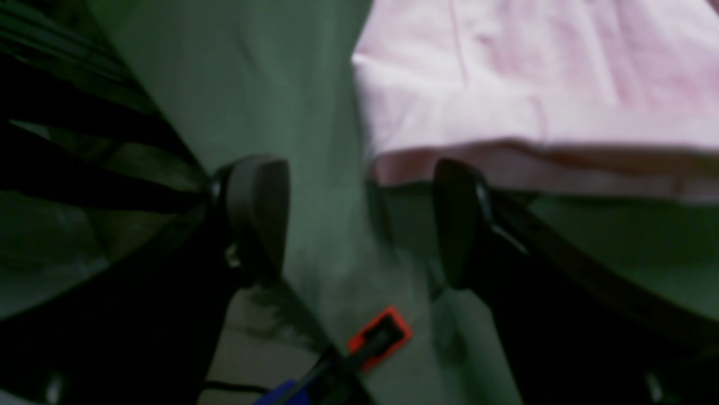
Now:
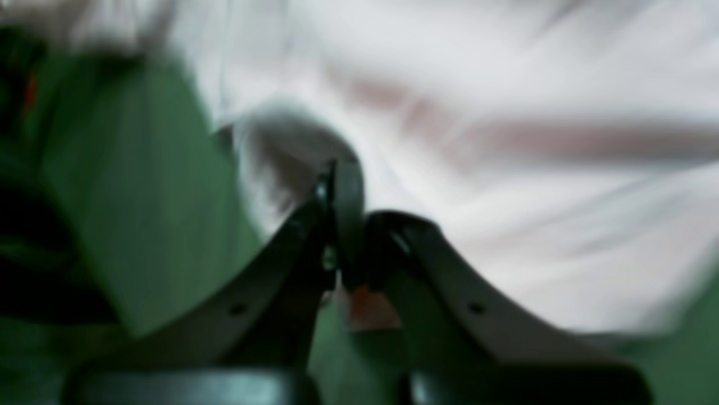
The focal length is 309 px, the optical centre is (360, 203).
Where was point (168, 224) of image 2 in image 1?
[261, 62]
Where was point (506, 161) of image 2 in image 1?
out of view
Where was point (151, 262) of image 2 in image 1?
[237, 111]
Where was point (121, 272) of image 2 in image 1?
[196, 123]
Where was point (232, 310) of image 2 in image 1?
on the gripper
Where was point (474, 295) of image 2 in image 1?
on the gripper
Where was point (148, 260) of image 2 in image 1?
[232, 108]
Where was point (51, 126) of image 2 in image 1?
out of view
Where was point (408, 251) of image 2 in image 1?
on the gripper
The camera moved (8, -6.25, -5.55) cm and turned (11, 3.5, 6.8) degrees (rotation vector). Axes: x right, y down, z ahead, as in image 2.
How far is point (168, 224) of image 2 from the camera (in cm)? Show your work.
In image 1: (261, 62)
Lens distortion: small
Corrected for the turn = (261, 62) rotated by (-11, -3.5, -6.8) degrees = (235, 139)
Shift in y = 139 - 224 = -85 px
Pixels from centre = 139 - 203 = -64 px
Depth = (focal length * move down - pixels from centre * move ahead) / shift = (309 * (-6.25) - (-64) * (-5.55)) / (-85) = (-1931.25 - 355.2) / (-85) = -2286.45 / (-85) = 26.9 cm
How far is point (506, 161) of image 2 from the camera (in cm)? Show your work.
In image 1: out of view, so can't triangulate
Estimated depth: about 18.6 cm
